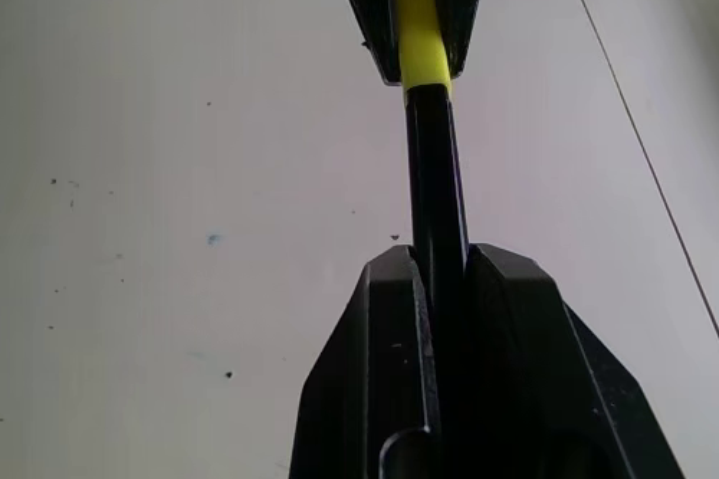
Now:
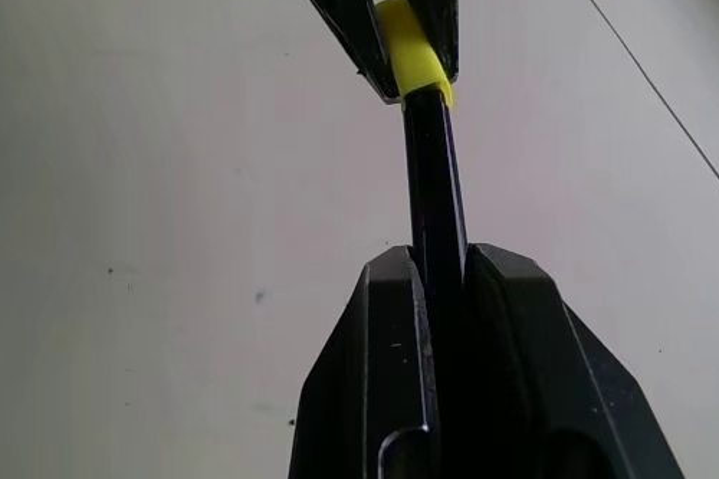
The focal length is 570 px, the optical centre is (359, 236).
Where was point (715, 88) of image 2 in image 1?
[681, 126]
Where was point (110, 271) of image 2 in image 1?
[52, 180]
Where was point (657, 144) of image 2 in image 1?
[621, 167]
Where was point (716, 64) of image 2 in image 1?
[686, 103]
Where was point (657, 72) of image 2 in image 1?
[634, 98]
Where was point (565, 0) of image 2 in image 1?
[563, 6]
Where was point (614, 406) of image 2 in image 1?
on the gripper
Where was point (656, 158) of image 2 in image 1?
[617, 181]
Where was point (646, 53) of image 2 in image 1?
[627, 78]
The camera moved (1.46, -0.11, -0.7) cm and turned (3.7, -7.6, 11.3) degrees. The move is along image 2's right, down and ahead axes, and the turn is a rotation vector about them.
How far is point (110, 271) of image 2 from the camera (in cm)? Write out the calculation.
Match in image 1: (52, 180)
Lens distortion: small
Without the rotation = (52, 180) rotated by (-3.7, 7.6, -11.3) degrees = (142, 269)
Parallax in x = 142 − 110 = 32 px
Pixels from centre = 142 − 359 = -217 px
Depth = (focal length × move right − pixels from centre × move ahead) / parallax = (570 × 1.46 − (-217) × (-0.7)) / 32 = (832.2 − 151.9) / 32 = 680.3 / 32 = 21.3 cm
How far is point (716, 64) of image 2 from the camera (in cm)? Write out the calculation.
Match in image 1: (686, 103)
Lens distortion: small
Without the rotation = (686, 103) rotated by (-3.7, 7.6, -11.3) degrees = (755, 58)
Parallax in x = 755 − 716 = 39 px
Pixels from centre = 755 − 359 = 396 px
Depth = (focal length × move right − pixels from centre × move ahead) / parallax = (570 × 1.46 − 396 × (-0.7)) / 39 = (832.2 − (-277.2)) / 39 = 1109.4 / 39 = 28.4 cm
